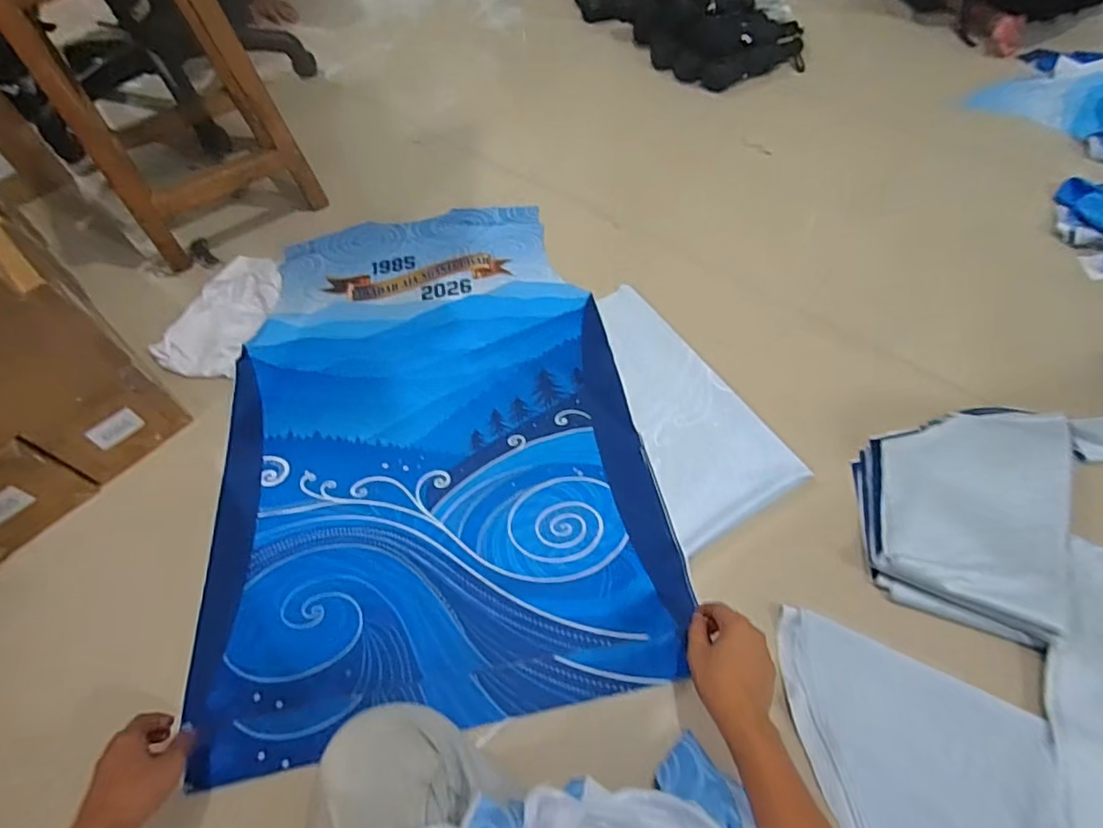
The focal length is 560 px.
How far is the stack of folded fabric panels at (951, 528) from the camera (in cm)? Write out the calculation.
Edges: (1009, 408), (1010, 640)
Actual span: about 28.6 cm
Span in pixels = sqrt((1010 - 1009)^2 + (640 - 408)^2) = 232 px
Depth = focal length * actual span / span in pixels = 560 * 28.6 / 232 = 69.0 cm
